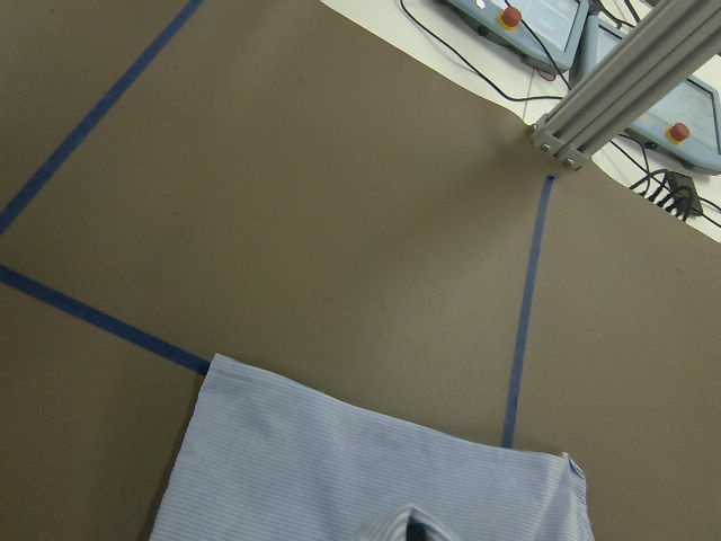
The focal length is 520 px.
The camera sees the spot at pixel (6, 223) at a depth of 35 cm.
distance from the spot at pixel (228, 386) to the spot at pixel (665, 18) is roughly 46 cm
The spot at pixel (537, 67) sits 84 cm from the camera.
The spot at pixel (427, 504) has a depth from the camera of 37 cm.
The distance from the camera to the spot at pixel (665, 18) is 44 cm.
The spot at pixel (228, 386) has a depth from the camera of 35 cm.
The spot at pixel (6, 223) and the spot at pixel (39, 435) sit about 14 cm from each other.
